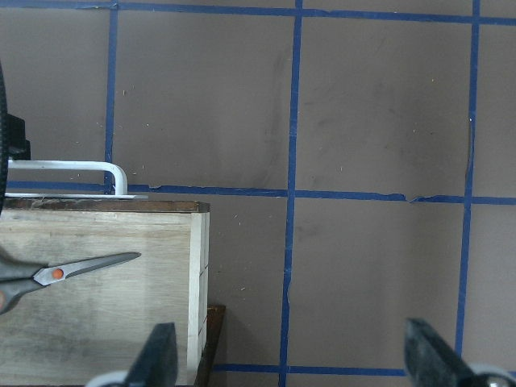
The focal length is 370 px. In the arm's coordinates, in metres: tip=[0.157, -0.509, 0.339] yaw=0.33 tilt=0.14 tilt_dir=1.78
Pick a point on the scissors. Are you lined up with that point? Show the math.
Scissors: pixel (72, 269)
Spot straight below the gripper: (267, 246)
Error right in the picture ≈ -0.196 m
Error up in the picture ≈ -0.006 m
Picture right, in the arm's axes = (cos(yaw), sin(yaw)) = (cos(0.33), sin(0.33)) = (0.946, 0.324)
Picture up, in the arm's axes = (-sin(yaw), cos(yaw)) = (-0.324, 0.946)
Move = error right · picture right + error up · picture up = -0.196 · (0.946, 0.324) + (-0.006) · (-0.324, 0.946) = (-0.183, -0.069) m
Target = tip + move = (0.157, -0.509) + (-0.183, -0.069) = (-0.026, -0.578) m
Distance to move = √((-0.183)² + (-0.069)²) = 0.196 m
Lined up (within 0.02 m)? 0.196 ≥ 0.02, so no
